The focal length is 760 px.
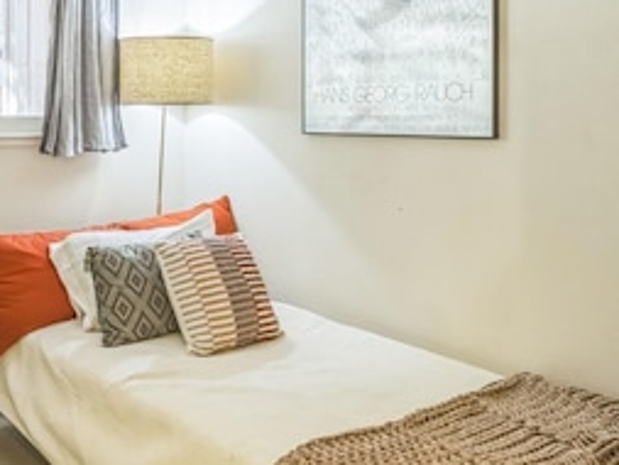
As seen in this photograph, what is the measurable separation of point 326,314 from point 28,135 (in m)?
1.41

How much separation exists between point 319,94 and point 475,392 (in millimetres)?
1260

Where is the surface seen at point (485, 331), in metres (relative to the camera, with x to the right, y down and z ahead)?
(0.51, 0.29, 2.59)

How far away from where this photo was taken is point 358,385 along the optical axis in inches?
88.5

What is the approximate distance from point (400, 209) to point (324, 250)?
1.29 feet

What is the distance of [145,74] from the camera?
309 cm

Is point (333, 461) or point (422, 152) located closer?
point (333, 461)

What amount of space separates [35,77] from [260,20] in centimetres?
100

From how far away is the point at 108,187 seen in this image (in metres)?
3.33

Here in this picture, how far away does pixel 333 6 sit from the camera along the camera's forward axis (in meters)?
2.87

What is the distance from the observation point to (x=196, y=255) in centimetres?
257

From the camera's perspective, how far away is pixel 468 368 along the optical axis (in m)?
2.48

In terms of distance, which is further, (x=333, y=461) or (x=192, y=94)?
(x=192, y=94)

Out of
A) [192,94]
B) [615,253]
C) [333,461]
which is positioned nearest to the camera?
[333,461]

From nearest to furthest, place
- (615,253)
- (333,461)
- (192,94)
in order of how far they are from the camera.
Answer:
(333,461), (615,253), (192,94)

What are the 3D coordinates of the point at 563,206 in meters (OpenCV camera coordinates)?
(0.69, -0.09, 2.38)

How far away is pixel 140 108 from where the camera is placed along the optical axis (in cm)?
345

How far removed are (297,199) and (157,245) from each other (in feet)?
2.34

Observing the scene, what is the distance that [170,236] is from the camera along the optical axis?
280cm

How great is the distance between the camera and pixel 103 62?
315 centimetres

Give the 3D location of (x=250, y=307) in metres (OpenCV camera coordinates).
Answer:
(-0.20, 0.24, 2.55)

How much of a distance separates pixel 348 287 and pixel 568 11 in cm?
120

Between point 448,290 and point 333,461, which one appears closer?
point 333,461
